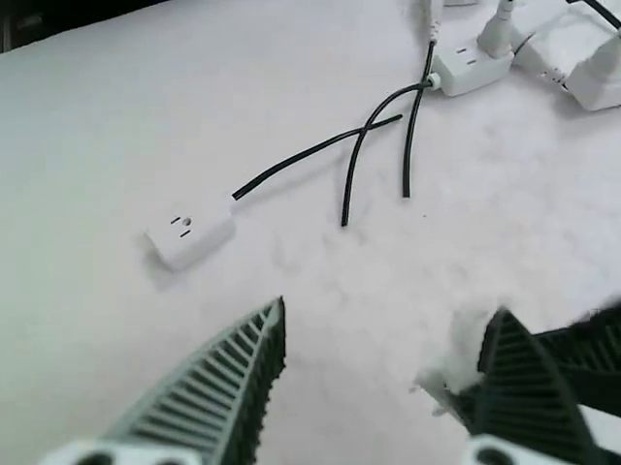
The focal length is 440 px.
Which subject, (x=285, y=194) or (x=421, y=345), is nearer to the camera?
(x=421, y=345)

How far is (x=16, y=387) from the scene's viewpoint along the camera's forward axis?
257 millimetres

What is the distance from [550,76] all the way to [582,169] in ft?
0.23

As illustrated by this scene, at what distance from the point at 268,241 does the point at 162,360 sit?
9.2 centimetres

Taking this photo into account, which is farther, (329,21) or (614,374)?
(329,21)

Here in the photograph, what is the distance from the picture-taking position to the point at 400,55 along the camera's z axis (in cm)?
32.2

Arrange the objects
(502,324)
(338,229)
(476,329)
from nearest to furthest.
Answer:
(502,324) → (476,329) → (338,229)

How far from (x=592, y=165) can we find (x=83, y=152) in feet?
1.12

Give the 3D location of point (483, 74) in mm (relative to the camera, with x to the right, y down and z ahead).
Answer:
(118, -108, 298)

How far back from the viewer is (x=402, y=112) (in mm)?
302

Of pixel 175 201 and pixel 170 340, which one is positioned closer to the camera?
pixel 170 340

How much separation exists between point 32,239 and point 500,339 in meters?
0.30

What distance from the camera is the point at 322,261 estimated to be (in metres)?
0.27

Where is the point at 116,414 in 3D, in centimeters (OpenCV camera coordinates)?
(-10.7, 10.1, 24.4)

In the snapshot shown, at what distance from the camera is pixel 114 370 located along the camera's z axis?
0.25m

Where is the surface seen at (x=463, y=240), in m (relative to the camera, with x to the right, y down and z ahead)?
(0.091, 0.005, 0.261)

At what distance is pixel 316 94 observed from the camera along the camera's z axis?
0.32 meters

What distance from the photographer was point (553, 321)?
0.24 meters

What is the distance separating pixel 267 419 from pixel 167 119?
219mm

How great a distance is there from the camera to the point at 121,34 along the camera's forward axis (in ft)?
1.19

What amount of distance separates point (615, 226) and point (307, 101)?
210 mm

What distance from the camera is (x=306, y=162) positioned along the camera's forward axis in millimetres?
295

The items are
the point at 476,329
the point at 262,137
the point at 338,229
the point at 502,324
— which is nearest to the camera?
the point at 502,324
